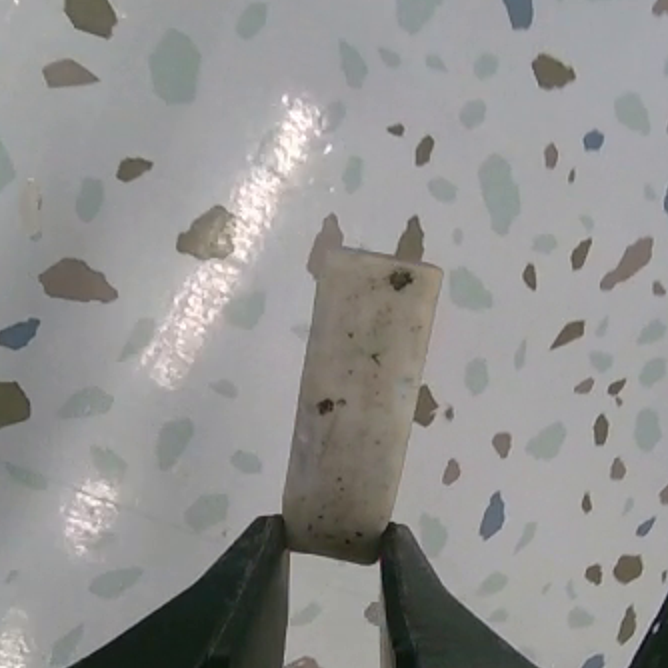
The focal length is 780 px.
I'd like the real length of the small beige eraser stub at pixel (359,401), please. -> around 54 mm
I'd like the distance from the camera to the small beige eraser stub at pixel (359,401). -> around 133 mm
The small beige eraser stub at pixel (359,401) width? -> around 20 mm
